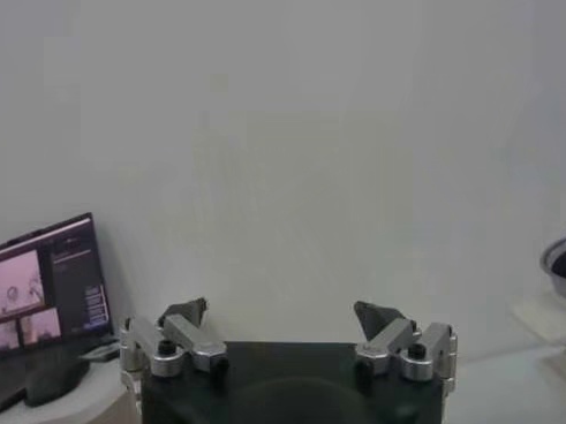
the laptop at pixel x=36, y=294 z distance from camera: 754 millimeters
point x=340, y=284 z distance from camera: 685 millimeters
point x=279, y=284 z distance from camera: 707 millimeters
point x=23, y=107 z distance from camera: 792 millimeters
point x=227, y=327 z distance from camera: 729 millimeters
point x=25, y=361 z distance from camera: 683 millimeters
